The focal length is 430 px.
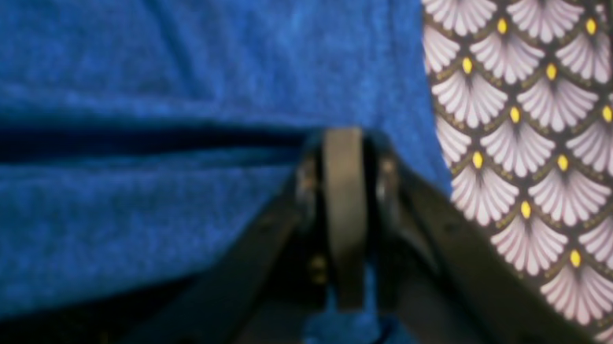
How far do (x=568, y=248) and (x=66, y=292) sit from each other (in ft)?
0.576

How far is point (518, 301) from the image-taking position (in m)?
0.061

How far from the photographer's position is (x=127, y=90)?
15.6 cm

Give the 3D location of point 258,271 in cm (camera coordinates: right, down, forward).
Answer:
(-0.8, 1.7, 7.4)

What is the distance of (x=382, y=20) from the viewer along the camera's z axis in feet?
0.558

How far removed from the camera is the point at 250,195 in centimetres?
13.4

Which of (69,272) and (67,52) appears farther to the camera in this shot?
(67,52)

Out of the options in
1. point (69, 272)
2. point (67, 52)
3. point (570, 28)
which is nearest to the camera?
point (69, 272)

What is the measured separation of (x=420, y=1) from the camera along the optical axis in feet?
0.575

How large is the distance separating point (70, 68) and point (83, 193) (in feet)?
0.173

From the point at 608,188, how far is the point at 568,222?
0.022m

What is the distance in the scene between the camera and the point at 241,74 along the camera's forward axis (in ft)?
0.521

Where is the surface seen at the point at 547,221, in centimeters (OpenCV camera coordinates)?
(9.9, 2.0, 16.4)

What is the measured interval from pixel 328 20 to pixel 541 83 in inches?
3.68

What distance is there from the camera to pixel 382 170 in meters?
0.098

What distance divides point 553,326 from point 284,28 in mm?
138

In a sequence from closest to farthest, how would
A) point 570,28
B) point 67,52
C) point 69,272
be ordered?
point 69,272 < point 67,52 < point 570,28

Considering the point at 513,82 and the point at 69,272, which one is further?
the point at 513,82

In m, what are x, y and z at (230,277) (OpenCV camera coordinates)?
(-0.012, 0.018, 0.073)

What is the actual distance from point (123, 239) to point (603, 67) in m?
0.194

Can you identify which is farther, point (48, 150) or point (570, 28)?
point (570, 28)

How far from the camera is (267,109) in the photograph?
0.153 m

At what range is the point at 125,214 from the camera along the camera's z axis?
0.127 m
